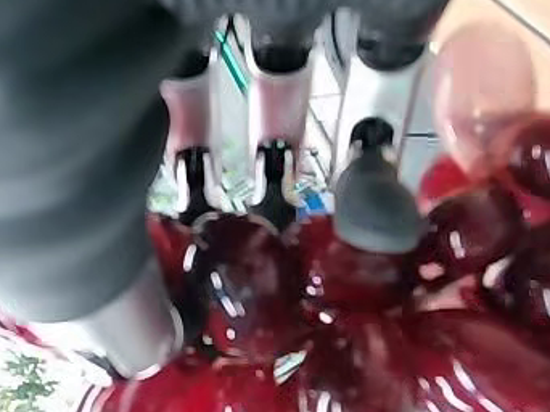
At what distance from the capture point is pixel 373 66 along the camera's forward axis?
0.371 feet

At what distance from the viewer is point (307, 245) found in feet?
0.396

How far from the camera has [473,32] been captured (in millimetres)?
179

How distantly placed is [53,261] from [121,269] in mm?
12

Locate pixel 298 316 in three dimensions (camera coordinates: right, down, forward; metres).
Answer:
(0.006, 0.026, 0.117)

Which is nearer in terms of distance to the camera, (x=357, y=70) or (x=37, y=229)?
(x=37, y=229)

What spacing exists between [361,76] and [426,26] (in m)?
0.025

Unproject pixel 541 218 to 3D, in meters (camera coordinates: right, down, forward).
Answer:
(0.064, 0.004, 0.136)

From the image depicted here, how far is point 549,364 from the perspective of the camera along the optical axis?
121 millimetres

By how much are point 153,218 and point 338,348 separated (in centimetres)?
5.5

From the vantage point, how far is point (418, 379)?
0.116m

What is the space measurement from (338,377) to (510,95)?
10.2 centimetres

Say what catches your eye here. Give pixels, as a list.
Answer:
- grapes [383, 356]

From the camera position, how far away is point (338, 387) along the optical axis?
0.353ft

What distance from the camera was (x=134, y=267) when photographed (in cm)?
7.7

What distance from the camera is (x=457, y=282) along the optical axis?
132 millimetres

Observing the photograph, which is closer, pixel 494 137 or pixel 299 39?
pixel 299 39

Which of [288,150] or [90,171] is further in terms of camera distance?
[288,150]
